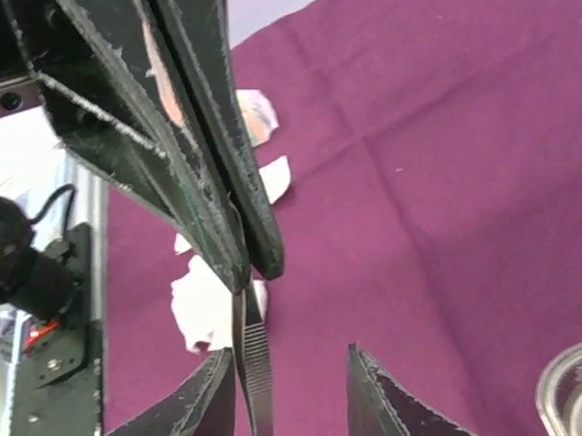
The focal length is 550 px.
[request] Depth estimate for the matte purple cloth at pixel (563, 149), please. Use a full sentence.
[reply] The z-distance from the camera to the matte purple cloth is 38.5 cm.
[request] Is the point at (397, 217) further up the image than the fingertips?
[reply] Yes.
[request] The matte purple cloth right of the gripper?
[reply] yes
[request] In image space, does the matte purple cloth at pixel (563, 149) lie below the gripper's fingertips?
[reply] No.
